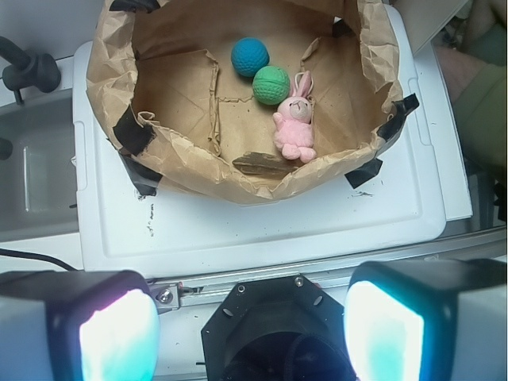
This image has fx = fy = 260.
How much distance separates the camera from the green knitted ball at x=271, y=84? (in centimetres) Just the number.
26.5

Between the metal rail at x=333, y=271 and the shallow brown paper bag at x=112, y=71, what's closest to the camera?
shallow brown paper bag

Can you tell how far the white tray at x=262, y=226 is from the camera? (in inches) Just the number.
11.3

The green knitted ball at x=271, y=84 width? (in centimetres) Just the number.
3.9

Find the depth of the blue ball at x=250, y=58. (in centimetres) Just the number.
27.2

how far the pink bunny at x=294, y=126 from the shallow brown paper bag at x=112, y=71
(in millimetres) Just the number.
173

